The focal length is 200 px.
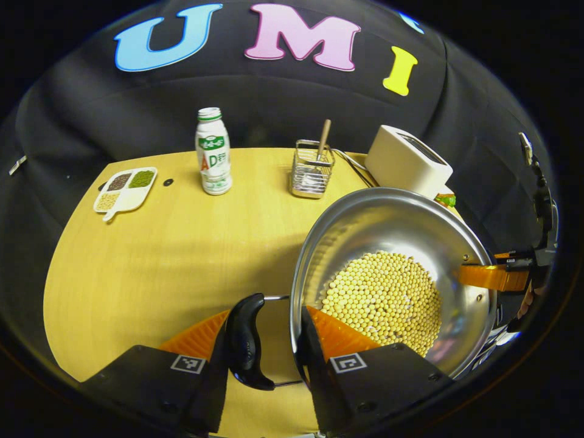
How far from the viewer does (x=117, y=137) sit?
37.4 cm

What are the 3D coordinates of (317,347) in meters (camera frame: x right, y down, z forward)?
(0.016, 0.073, 0.078)

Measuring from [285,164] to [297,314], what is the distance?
0.468 metres

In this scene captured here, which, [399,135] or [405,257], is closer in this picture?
[405,257]

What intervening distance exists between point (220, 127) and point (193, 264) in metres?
0.267

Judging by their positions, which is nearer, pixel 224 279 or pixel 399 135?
pixel 224 279

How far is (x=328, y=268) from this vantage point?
195mm

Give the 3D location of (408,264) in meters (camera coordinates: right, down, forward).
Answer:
(0.163, 0.069, 0.228)

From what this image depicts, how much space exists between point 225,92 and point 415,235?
0.600m

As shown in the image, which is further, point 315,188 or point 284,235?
point 315,188

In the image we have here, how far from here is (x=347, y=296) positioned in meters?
0.189

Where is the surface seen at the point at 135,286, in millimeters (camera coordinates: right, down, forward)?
(-245, 124, 219)

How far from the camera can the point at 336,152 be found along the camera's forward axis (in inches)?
23.94

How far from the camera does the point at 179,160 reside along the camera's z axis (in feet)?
1.537

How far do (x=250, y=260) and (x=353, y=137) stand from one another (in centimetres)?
64.1

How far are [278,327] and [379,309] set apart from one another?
0.136 m

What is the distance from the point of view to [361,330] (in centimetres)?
16.0

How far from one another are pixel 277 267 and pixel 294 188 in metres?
0.193

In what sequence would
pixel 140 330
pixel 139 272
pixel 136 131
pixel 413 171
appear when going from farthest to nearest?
pixel 136 131, pixel 413 171, pixel 139 272, pixel 140 330

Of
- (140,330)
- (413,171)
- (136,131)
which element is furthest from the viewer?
(136,131)

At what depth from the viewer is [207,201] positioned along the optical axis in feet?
1.224

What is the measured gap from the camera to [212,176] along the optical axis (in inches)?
13.66

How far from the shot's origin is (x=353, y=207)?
0.602 feet
